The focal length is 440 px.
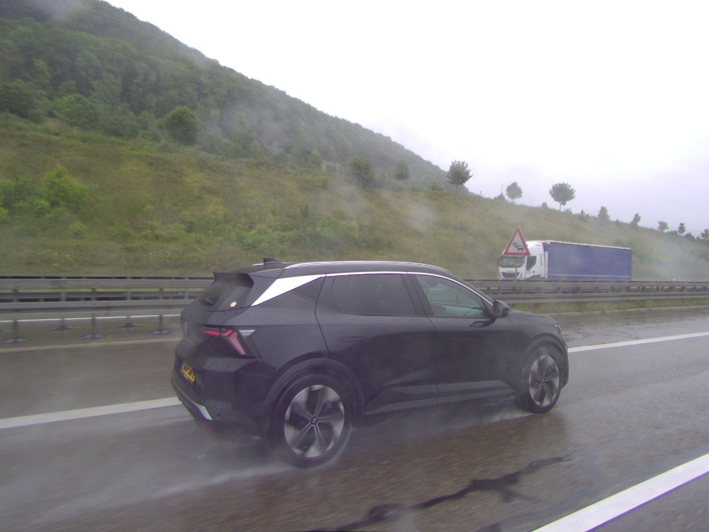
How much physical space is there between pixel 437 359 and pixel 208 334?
2.13 metres

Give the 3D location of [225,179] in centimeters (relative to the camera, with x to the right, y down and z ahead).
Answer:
(-1524, -976, 5074)

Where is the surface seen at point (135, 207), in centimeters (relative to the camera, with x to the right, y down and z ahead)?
(-1784, -460, 3480)

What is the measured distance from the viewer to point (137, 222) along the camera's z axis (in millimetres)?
33963

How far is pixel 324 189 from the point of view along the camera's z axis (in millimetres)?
59035

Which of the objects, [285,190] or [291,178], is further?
[291,178]

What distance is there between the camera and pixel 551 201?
50.6ft

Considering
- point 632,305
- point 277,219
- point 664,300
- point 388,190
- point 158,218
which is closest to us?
point 632,305

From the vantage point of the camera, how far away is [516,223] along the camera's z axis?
16027mm

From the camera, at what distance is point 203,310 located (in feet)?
10.9

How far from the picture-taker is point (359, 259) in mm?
40809

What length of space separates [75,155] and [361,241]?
29869 mm

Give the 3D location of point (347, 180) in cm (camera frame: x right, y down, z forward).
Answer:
(-120, -1265, 6694)

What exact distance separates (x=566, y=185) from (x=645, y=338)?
20.8ft

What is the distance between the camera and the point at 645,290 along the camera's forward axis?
20.7 meters

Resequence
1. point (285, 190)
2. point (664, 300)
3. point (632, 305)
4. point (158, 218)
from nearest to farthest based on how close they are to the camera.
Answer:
point (632, 305) < point (664, 300) < point (158, 218) < point (285, 190)

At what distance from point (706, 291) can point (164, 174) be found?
4683 centimetres

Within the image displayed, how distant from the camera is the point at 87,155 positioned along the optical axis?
146 ft

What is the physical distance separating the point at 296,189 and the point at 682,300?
138 feet

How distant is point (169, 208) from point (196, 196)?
446 centimetres

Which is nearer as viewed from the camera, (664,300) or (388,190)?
(664,300)

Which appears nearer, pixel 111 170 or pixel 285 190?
pixel 111 170

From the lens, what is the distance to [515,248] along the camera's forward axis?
15946mm
